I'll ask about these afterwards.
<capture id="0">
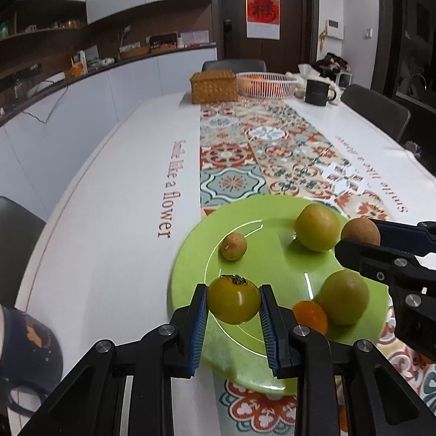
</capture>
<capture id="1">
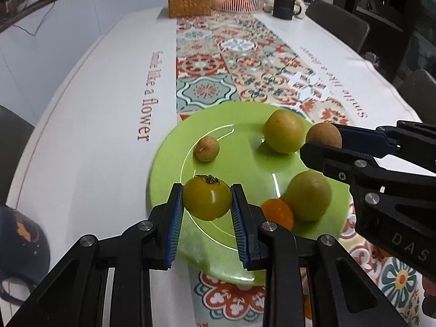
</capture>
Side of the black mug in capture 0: right.
